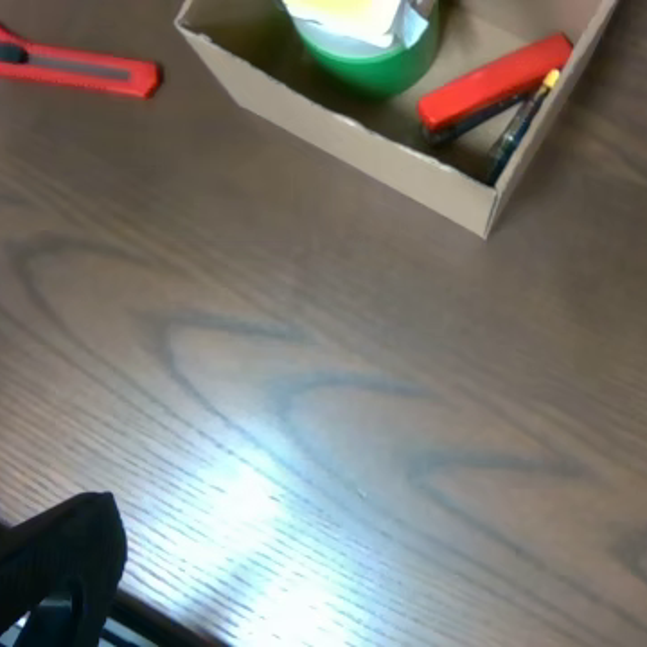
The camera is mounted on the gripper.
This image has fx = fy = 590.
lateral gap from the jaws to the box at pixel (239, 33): 9.5 cm to the left
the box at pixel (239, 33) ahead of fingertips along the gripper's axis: 31.3 cm
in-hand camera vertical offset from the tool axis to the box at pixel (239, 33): 8.4 cm up
